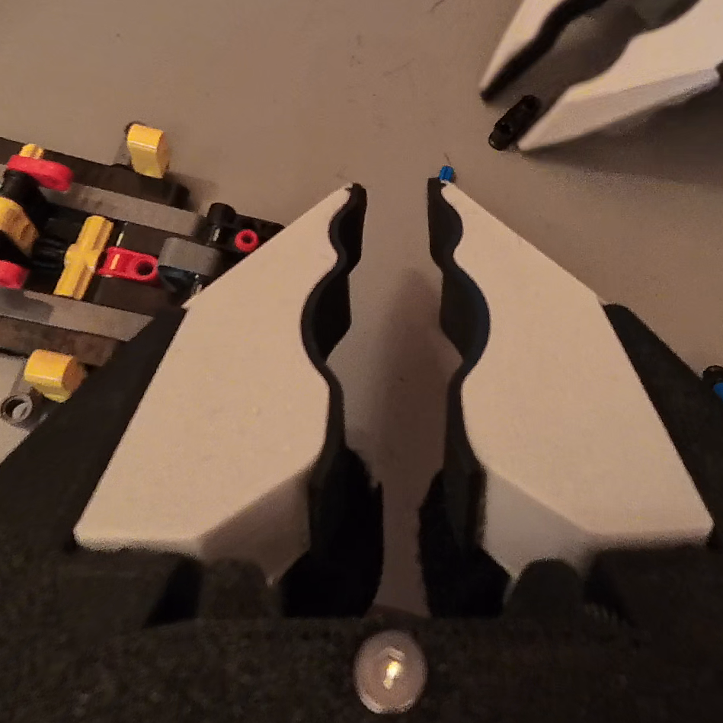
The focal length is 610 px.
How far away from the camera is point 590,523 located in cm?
6.8

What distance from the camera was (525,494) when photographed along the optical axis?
70mm

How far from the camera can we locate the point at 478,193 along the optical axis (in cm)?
19.7

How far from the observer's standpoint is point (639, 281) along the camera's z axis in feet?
0.642

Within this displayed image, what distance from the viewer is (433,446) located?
0.176m

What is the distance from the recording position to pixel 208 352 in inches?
3.52

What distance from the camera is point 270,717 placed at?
0.177ft

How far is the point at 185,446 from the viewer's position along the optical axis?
7.8cm

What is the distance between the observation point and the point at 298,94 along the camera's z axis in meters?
0.199

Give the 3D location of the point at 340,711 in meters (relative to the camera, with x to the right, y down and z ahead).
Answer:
(-0.001, 0.026, 0.054)
